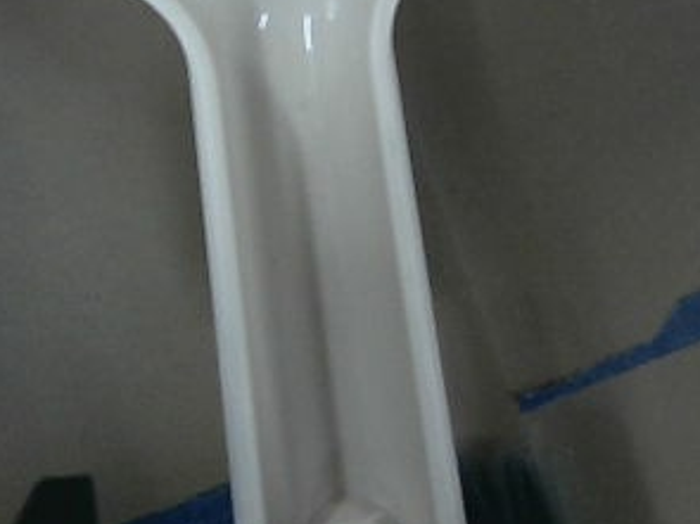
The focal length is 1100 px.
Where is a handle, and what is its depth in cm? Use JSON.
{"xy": [338, 423], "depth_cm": 15.2}
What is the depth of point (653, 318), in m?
0.231
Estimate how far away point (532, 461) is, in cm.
23.0
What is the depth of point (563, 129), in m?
0.229
